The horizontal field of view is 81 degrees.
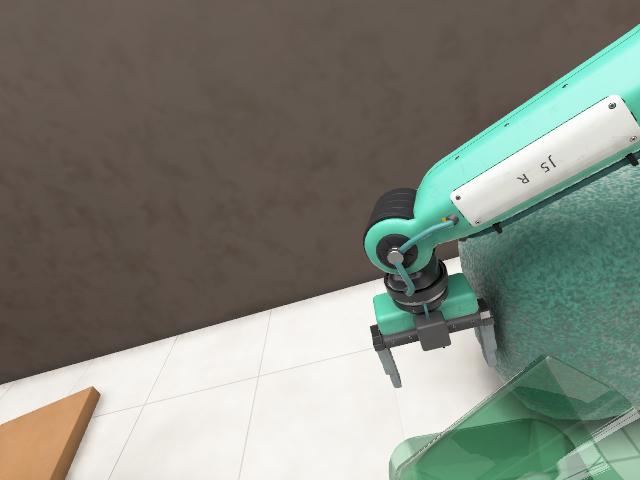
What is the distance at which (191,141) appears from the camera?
77.6 centimetres

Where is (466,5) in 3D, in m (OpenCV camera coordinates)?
(0.256, -0.410, 0.655)

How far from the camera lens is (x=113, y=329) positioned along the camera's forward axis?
3.382 feet

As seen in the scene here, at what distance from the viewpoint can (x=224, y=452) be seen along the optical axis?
2.185 ft

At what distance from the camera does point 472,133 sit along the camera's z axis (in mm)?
762

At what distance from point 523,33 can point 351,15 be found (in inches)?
12.28

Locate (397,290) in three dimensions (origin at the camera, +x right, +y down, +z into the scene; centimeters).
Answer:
(8.5, 5.5, 41.0)

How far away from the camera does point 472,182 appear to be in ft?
1.01

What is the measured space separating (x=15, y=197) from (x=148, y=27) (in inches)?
19.71

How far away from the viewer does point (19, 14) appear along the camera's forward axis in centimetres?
66.9

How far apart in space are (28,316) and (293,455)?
2.805 ft

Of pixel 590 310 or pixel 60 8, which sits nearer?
pixel 590 310

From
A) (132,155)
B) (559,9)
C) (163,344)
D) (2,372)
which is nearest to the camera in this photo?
(559,9)

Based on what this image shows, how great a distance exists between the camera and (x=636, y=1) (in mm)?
650

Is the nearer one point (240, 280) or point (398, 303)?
point (398, 303)

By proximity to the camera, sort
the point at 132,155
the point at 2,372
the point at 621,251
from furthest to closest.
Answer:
1. the point at 2,372
2. the point at 132,155
3. the point at 621,251

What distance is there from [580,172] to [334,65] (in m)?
0.53

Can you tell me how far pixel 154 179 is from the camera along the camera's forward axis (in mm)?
818

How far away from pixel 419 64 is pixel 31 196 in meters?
0.88

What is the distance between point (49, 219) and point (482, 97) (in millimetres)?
980

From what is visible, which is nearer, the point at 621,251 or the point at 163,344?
the point at 621,251

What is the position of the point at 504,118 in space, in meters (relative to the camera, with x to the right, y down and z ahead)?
(0.154, -0.101, 0.312)

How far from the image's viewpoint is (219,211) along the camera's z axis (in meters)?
0.85
